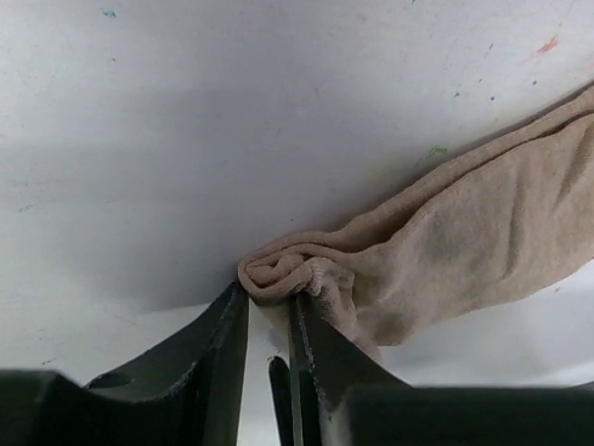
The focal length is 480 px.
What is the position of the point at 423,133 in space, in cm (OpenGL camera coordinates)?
(3.5, 2.5, -13.3)

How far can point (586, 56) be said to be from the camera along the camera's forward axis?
13.5 cm

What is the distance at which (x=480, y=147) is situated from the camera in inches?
5.59

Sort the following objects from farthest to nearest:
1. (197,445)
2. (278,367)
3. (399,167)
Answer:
(278,367) > (399,167) > (197,445)

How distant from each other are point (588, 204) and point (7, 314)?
0.584 feet

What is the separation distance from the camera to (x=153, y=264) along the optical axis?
13.0 cm

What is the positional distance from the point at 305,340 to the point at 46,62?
2.85 inches

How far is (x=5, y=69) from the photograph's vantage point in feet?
0.279

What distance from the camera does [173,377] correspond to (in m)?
0.075

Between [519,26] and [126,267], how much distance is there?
0.389 feet

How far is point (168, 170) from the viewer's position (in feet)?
0.366

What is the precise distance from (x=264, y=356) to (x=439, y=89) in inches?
4.56

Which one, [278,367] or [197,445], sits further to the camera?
[278,367]

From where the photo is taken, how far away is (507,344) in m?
0.265

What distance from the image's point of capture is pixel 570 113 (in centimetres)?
14.3

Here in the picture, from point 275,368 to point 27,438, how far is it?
0.146 meters

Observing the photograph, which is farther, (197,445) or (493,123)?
(493,123)

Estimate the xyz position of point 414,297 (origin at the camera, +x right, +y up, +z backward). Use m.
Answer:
(0.041, -0.026, -0.166)

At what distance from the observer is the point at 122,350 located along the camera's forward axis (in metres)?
0.150

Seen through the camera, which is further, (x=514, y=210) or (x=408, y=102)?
(x=514, y=210)

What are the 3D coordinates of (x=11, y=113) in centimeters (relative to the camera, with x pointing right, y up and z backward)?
(-5.5, 2.1, -9.0)

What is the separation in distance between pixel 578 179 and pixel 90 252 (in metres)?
0.143

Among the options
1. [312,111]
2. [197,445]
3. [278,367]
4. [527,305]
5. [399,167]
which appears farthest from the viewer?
[527,305]
